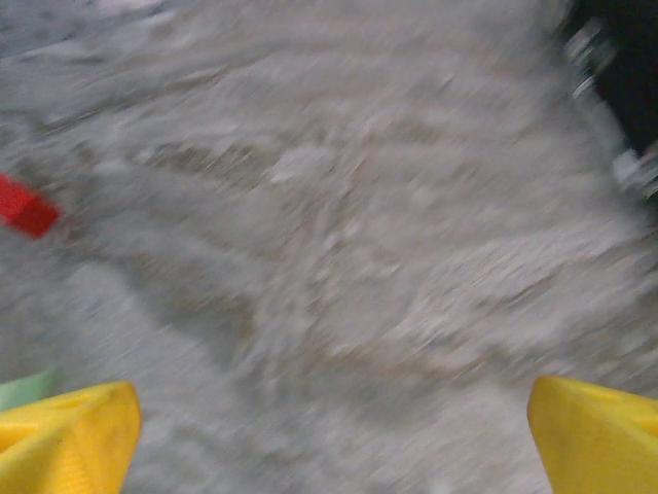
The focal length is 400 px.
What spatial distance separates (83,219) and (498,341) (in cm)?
33.0

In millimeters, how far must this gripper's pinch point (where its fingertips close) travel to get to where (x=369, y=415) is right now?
144

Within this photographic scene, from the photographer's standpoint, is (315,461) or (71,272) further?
(71,272)

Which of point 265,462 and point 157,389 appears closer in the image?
point 265,462

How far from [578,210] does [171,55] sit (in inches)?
15.05

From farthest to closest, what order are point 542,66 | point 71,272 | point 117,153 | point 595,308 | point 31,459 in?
1. point 117,153
2. point 71,272
3. point 542,66
4. point 595,308
5. point 31,459

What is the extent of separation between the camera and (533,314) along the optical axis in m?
0.22

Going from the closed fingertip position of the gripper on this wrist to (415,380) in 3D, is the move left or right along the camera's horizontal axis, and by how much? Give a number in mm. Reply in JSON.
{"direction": "right", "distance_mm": 47}

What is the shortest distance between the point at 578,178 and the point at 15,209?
0.41 metres

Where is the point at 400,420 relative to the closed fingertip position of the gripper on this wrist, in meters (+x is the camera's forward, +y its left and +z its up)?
(0.125, -0.037, -0.059)

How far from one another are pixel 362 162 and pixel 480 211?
9.0cm

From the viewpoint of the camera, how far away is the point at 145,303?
28.8 centimetres

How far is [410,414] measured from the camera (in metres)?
0.22

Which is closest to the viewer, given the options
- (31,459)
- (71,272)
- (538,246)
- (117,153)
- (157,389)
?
(31,459)

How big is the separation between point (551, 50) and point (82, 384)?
40.9 cm

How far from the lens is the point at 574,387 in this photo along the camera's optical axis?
8.2cm

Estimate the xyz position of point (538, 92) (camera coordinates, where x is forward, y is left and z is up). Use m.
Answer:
(0.281, -0.147, 0.110)

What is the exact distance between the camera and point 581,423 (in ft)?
0.25

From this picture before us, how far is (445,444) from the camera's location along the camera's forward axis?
209 mm

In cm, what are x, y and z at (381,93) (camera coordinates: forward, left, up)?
(31.4, -4.0, 12.1)

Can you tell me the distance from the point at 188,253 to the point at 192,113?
0.14 m

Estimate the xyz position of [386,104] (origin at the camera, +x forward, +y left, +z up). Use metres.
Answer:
(0.309, -0.043, 0.110)

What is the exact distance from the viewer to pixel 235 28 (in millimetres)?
389

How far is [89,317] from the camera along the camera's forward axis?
294 millimetres

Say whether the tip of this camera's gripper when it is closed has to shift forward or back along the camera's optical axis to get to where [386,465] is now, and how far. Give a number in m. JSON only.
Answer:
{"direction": "forward", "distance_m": 0.118}

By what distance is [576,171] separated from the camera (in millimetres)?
252
